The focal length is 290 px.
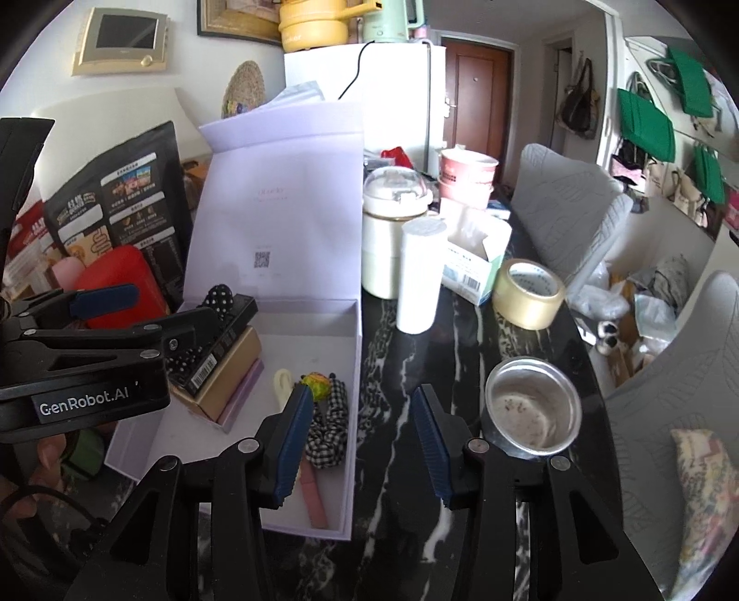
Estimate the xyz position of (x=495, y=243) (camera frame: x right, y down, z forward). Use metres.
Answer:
(0.169, -0.092, 0.328)

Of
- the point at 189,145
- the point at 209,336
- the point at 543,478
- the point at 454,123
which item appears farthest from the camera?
the point at 454,123

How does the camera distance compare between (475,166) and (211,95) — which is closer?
(475,166)

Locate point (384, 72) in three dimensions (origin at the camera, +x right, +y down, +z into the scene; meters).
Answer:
(0.063, -0.725, 0.616)

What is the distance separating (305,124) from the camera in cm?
30.3

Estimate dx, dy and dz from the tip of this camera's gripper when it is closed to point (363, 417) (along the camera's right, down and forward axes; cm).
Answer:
(-0.1, 6.1, 13.3)

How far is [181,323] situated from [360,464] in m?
0.190

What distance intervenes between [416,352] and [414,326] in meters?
0.034

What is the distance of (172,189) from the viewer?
0.269m

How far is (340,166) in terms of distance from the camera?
31.2 centimetres

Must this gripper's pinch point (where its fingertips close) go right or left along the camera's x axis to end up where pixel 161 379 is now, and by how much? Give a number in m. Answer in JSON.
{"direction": "left", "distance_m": 0.063}

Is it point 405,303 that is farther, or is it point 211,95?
point 211,95

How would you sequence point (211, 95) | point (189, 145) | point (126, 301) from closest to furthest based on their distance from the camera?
point (126, 301) < point (189, 145) < point (211, 95)

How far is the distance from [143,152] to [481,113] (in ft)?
12.430

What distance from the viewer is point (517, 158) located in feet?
8.438

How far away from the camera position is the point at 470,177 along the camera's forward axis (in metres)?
0.342

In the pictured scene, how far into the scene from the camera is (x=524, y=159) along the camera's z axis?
0.591 meters

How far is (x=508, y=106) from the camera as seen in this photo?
2441 millimetres

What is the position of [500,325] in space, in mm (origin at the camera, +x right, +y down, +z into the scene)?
(183, 13, 347)

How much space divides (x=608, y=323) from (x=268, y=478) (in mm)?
1800

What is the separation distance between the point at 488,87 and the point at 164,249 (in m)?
3.860

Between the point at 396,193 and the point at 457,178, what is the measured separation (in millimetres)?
133

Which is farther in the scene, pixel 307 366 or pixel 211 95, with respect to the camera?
pixel 211 95

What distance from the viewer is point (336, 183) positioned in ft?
1.016

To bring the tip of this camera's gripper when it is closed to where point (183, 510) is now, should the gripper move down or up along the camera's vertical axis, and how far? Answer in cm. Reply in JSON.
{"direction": "down", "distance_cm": 1.7}

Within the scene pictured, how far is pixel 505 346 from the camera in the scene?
0.321 meters

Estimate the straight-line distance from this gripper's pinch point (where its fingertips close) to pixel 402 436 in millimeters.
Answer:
144
